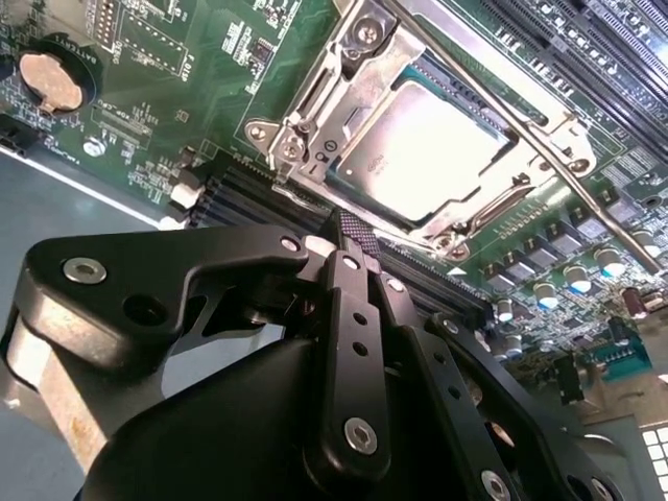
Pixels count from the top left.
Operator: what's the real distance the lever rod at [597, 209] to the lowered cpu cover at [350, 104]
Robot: 9.2 cm.
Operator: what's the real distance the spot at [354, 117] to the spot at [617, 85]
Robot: 7.4 cm.
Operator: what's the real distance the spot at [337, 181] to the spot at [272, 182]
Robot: 2.8 cm.
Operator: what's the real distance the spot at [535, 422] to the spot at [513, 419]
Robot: 0.5 cm.
